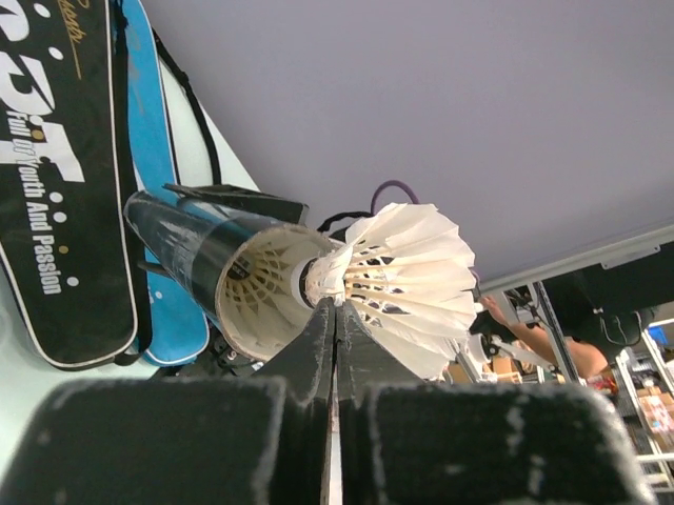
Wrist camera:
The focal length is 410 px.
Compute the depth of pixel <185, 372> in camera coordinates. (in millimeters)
567
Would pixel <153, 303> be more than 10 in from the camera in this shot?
yes
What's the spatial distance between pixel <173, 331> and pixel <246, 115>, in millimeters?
493
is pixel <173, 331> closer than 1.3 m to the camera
yes
